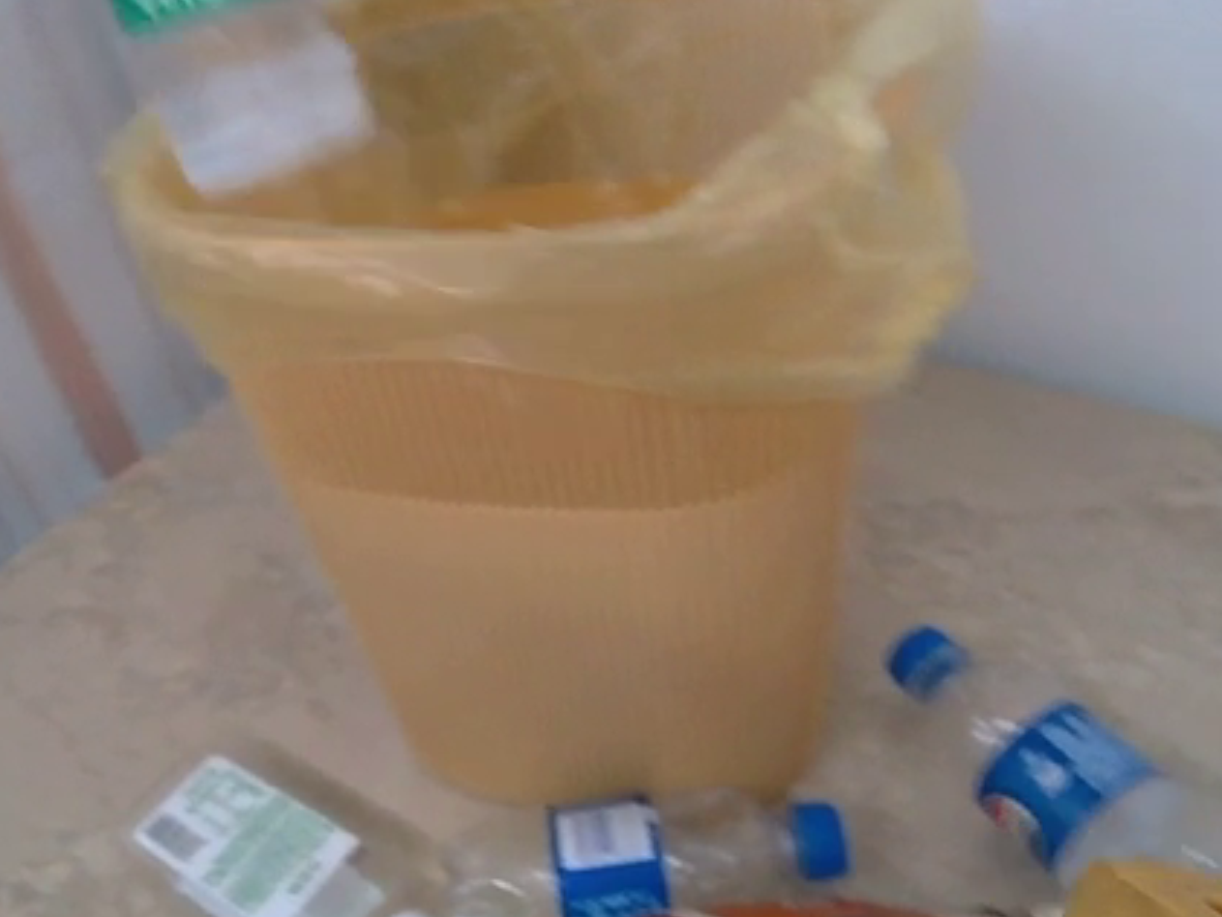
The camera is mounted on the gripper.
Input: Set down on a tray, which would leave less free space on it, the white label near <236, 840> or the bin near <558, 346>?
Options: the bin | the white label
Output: the bin
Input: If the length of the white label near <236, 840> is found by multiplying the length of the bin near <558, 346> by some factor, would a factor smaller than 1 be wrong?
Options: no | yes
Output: no
